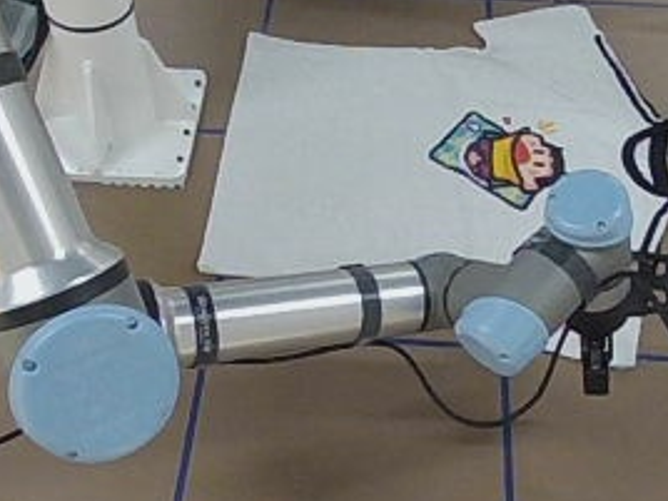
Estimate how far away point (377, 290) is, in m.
0.891
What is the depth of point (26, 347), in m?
0.618
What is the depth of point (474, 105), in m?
1.513
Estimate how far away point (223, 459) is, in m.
1.140
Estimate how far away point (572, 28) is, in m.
1.635
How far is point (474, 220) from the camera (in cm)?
136.6
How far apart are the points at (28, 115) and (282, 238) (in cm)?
74.0
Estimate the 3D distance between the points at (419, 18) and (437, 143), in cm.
33.3
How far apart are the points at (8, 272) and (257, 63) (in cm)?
105.4
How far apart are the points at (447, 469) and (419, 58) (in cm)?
80.1
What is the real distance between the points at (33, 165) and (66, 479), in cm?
58.8
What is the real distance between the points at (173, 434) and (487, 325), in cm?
50.0
